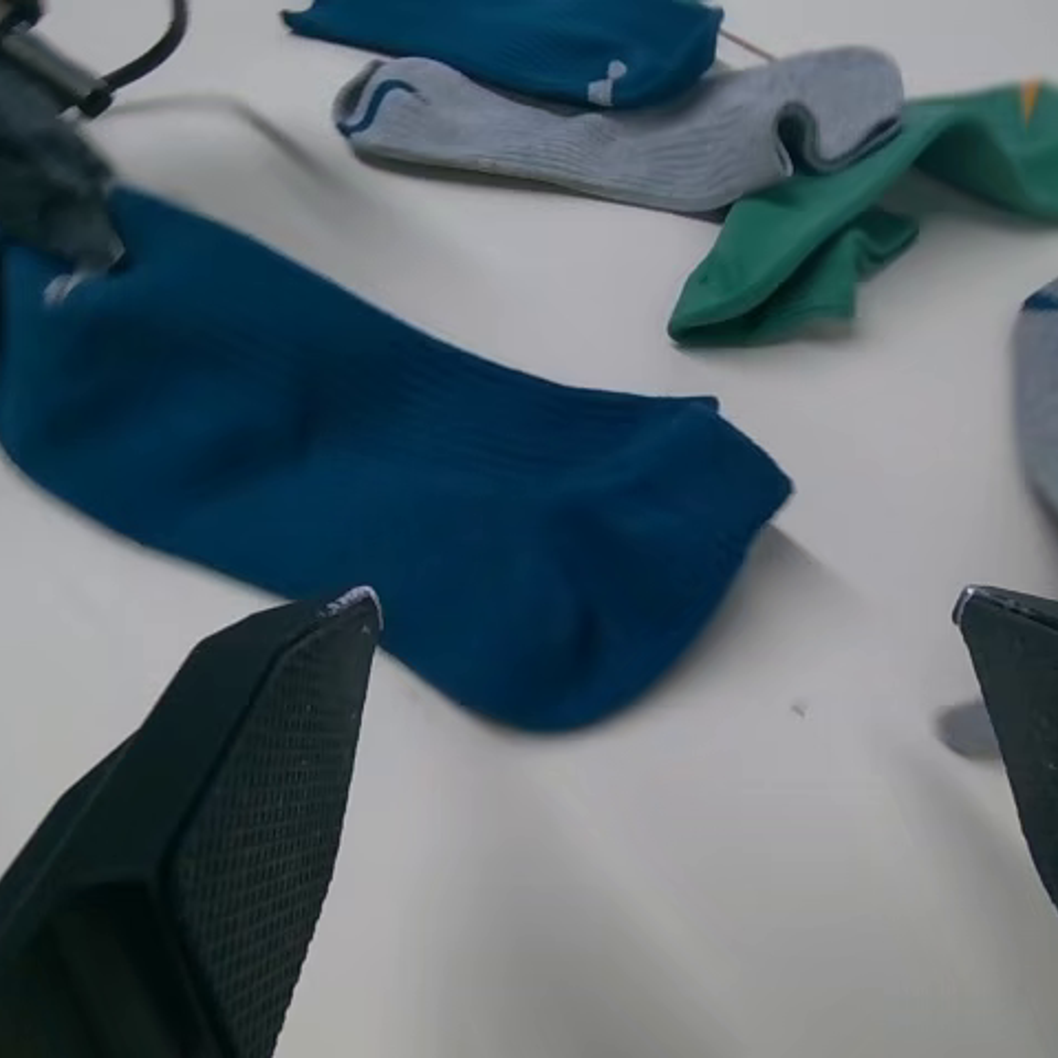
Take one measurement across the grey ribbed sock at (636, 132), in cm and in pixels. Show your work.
True size ~ 18.0 cm
Edges: (347, 138), (896, 127)
Size in pixels = sqrt((896 - 347)**2 + (138 - 127)**2) = 549 px
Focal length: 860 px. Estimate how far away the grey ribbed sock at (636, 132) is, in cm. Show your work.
Distance from the camera = focal length * true size / size in pixels = 860 * 18.0 / 549 = 28.2 cm
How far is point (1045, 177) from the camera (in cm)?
26.8
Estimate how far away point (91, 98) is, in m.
0.243
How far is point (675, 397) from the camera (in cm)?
20.6
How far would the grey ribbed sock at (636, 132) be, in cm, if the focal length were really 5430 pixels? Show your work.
Distance from the camera = focal length * true size / size in pixels = 5430 * 18.0 / 549 = 178.0 cm
